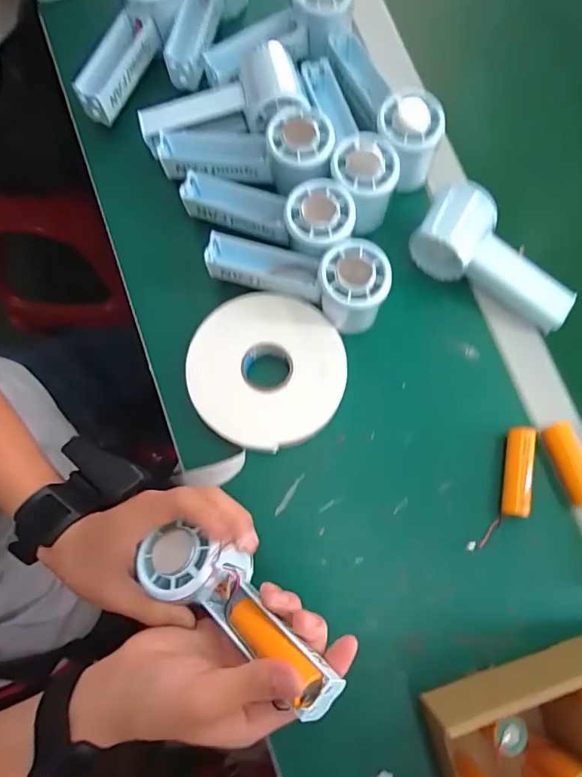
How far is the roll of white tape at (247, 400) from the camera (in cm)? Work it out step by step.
Edge pixels: (185, 373), (347, 373)
Real size ~ 13.8 cm
Apparent size = 347 - 185 = 162 px
Focal length ~ 470 px
Depth = focal length * real size / apparent size = 470 * 13.8 / 162 = 40.0 cm
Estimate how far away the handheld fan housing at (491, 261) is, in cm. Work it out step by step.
Edge pixels: (426, 213), (573, 305)
Real size ~ 15.4 cm
Apparent size = sqrt((573 - 426)**2 + (305 - 213)**2) = 173 px
Depth = focal length * real size / apparent size = 470 * 15.4 / 173 = 41.8 cm
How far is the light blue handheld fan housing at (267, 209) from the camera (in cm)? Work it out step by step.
Edge pixels: (185, 209), (355, 218)
Real size ~ 14.5 cm
Apparent size = sqrt((355 - 185)**2 + (218 - 209)**2) = 170 px
Depth = focal length * real size / apparent size = 470 * 14.5 / 170 = 40.1 cm
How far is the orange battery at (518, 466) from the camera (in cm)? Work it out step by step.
Edge pixels: (522, 426), (514, 518)
Real size ~ 7.6 cm
Apparent size = sqrt((522 - 514)**2 + (518 - 426)**2) = 92 px
Depth = focal length * real size / apparent size = 470 * 7.6 / 92 = 38.8 cm
